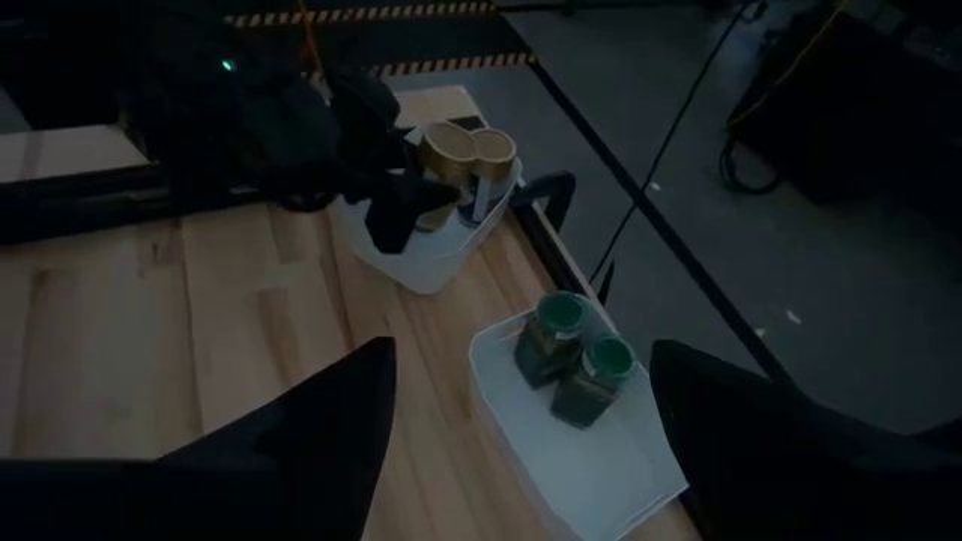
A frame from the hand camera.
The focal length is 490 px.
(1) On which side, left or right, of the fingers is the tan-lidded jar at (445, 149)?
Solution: left
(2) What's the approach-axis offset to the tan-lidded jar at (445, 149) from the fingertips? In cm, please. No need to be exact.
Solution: 38 cm
